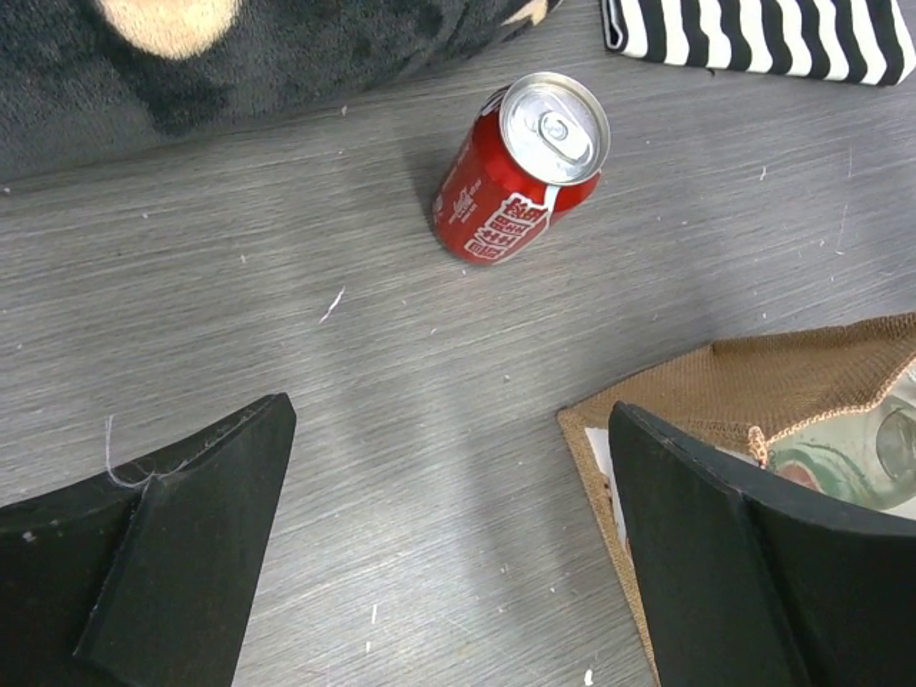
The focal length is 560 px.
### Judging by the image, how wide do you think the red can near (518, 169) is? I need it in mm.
That'd be about 62 mm.

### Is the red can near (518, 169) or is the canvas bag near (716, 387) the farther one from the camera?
The canvas bag is the more distant one.

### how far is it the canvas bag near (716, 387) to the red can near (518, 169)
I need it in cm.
My estimate is 16.8 cm.

